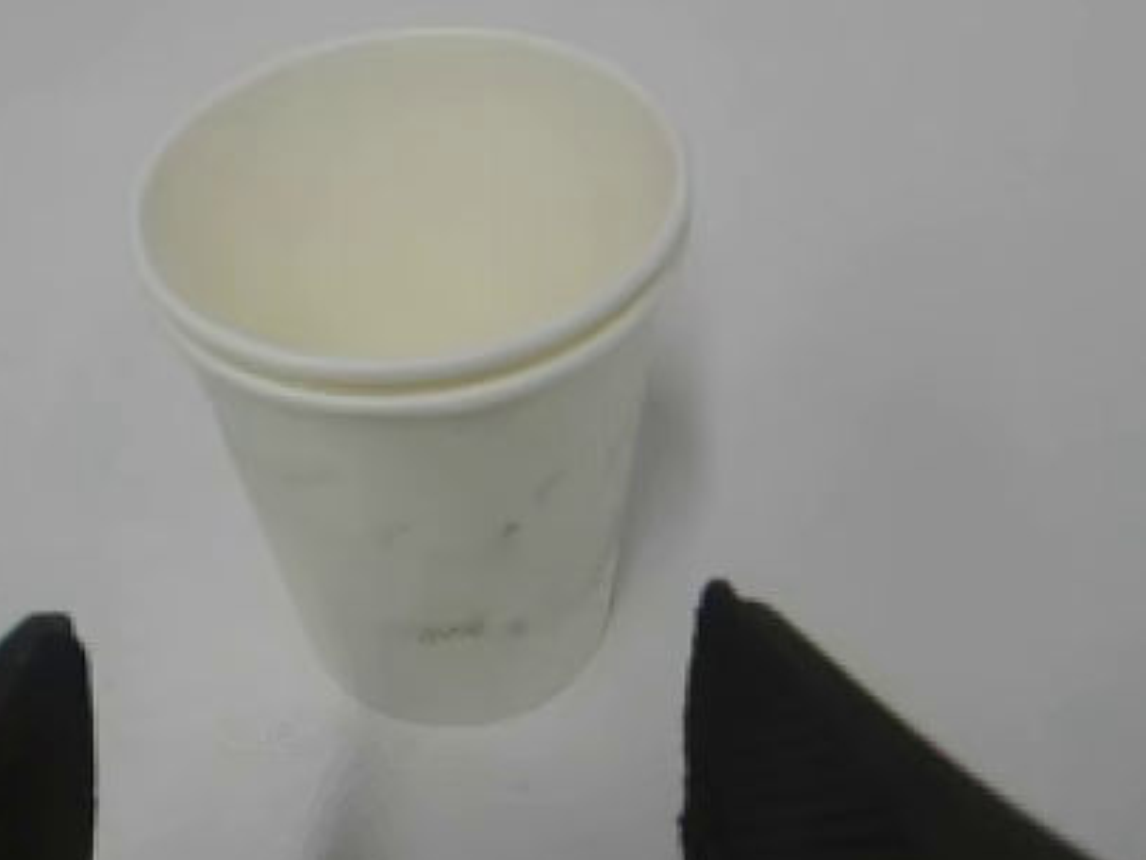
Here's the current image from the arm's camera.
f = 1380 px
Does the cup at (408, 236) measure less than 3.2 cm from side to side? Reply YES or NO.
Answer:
NO
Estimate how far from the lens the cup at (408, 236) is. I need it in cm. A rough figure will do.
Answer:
22 cm
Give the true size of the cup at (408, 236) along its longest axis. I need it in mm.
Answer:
98 mm
